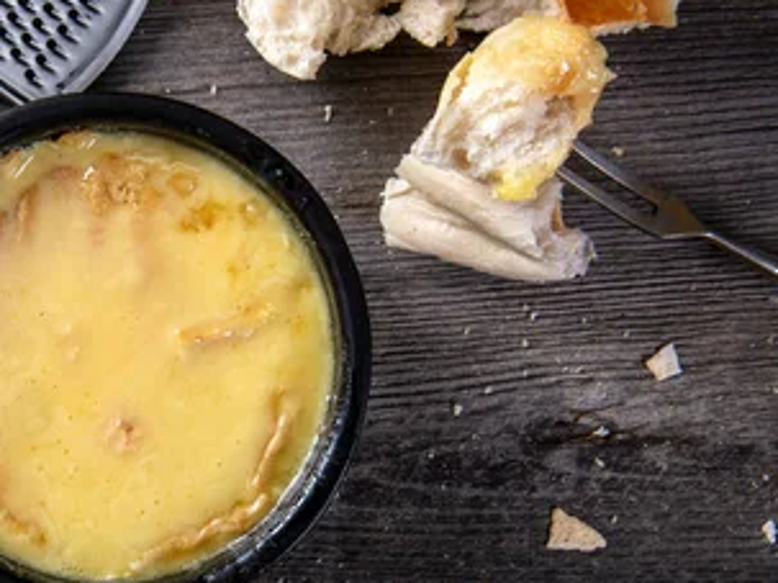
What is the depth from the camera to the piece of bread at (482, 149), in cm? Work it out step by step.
Opposite edges: (520, 16), (520, 282)
Physical size across the line of sight ≈ 6.1 cm
Size in pixels = 282 − 16 = 266 px
Focal length ≈ 1970 px
Distance from the camera = focal length × physical size / size in pixels = 1970 × 6.1 / 266 = 45.2 cm
